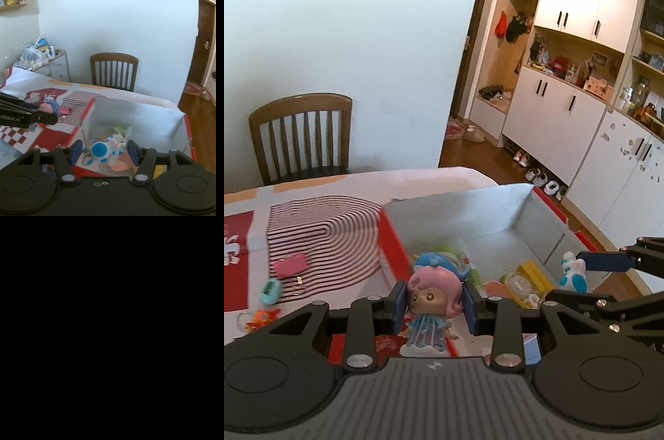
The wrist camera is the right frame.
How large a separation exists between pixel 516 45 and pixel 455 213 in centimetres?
286.6

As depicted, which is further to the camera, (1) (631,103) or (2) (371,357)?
(1) (631,103)

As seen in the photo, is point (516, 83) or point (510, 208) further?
point (516, 83)

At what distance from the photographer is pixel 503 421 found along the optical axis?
39mm

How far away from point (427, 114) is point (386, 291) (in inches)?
41.97

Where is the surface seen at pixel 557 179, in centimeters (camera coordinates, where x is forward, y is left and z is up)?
(209.0, -102.1, 37.0)

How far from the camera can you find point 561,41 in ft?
5.851

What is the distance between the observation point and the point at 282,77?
729 mm

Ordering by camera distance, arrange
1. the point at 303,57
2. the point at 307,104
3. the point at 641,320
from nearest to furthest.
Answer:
the point at 641,320 < the point at 303,57 < the point at 307,104

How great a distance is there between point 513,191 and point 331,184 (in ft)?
1.156

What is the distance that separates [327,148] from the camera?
3.397 feet

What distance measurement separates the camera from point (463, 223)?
0.405m

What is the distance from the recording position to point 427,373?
0.055 meters

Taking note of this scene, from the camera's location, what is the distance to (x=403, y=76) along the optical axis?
99.2 centimetres

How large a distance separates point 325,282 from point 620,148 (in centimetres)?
192.9

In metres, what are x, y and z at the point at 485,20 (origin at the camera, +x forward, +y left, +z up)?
(2.144, -0.489, 2.222)

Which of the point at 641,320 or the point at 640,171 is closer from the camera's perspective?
the point at 641,320

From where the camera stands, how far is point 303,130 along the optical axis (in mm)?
923

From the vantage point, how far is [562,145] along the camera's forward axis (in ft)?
6.271

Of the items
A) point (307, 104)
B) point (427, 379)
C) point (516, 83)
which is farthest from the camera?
point (516, 83)

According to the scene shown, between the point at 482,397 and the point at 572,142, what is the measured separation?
85.05 inches

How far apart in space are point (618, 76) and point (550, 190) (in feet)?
3.820

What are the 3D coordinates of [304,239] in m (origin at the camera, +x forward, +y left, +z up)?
(0.359, 0.222, -0.030)
